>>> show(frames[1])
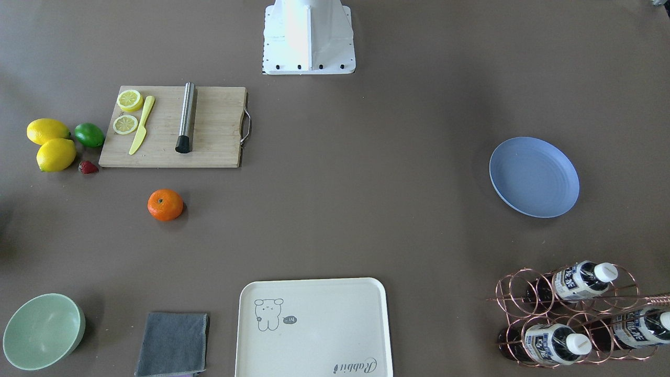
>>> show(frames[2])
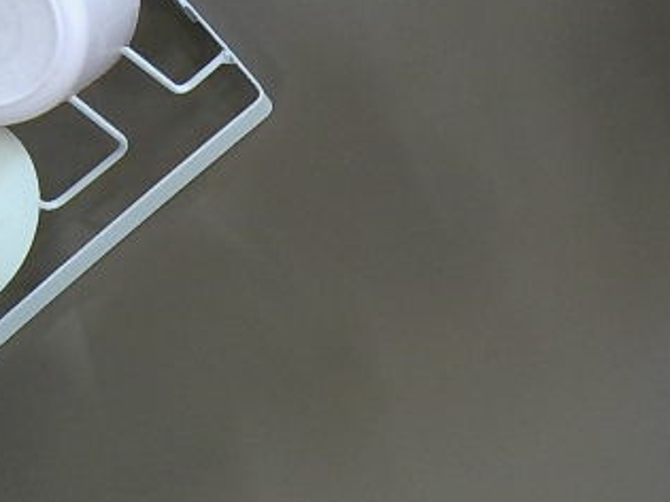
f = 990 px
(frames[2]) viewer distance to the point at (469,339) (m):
0.393
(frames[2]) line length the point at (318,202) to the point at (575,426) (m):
0.140
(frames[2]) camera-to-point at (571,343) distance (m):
0.384
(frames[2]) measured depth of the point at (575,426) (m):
0.376
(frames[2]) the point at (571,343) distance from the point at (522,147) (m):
0.084
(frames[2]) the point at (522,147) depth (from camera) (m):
0.407
